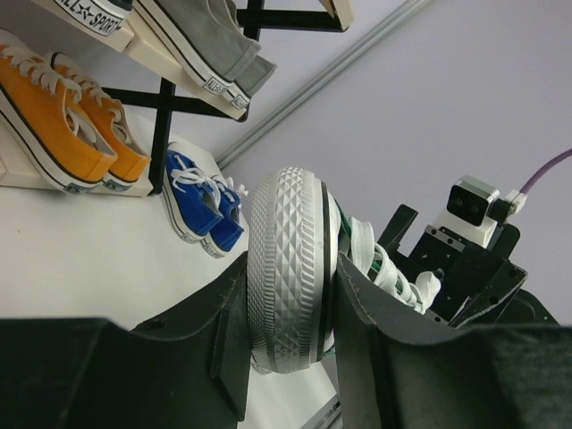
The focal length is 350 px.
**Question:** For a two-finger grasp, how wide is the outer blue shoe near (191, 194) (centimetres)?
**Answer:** about 10.0 centimetres

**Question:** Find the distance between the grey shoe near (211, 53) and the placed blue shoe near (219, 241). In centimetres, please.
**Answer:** about 36.1 centimetres

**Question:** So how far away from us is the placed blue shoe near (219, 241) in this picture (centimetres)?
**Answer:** about 65.4 centimetres

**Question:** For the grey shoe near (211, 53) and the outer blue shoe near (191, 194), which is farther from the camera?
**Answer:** the outer blue shoe

